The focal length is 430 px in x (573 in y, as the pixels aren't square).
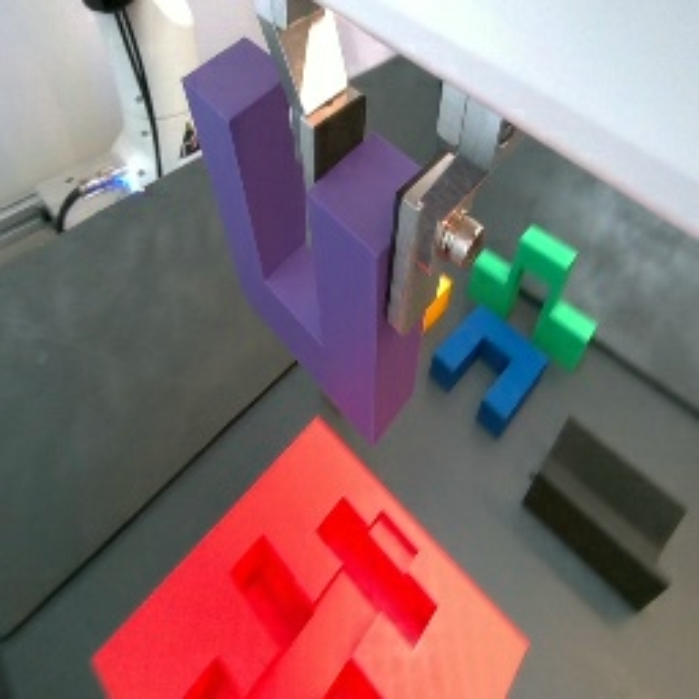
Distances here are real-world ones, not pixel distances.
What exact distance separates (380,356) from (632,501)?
40.1cm

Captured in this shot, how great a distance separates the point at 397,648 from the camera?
0.319m

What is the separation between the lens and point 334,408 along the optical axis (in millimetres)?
499

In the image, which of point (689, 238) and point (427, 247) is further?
point (689, 238)

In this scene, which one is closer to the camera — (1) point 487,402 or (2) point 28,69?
(1) point 487,402

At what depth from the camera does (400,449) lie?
47.3cm

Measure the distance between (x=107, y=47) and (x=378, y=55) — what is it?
0.746 meters

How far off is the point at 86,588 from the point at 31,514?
68 millimetres

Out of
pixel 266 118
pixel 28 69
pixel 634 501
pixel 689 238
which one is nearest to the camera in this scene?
pixel 266 118

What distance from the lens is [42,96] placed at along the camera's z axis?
640 millimetres

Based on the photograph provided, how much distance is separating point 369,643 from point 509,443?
24.9cm

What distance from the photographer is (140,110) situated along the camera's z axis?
522mm

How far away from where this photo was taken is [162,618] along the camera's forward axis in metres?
0.323

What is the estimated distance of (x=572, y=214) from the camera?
58.9 cm

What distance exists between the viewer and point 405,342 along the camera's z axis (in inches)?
6.92

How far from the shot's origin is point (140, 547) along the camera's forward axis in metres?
0.405

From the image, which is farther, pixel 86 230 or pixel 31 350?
pixel 86 230

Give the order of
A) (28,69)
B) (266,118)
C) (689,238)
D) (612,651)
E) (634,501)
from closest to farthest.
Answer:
(266,118) < (612,651) < (634,501) < (689,238) < (28,69)

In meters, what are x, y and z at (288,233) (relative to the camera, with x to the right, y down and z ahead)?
(-0.026, -0.044, 0.210)

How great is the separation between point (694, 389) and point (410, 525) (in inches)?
15.80

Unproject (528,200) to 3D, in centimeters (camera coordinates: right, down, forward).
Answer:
(27.1, -16.5, 61.7)

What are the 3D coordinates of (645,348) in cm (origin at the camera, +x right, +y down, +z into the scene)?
(38.6, -0.4, 53.7)

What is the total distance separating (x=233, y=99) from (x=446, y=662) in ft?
1.024
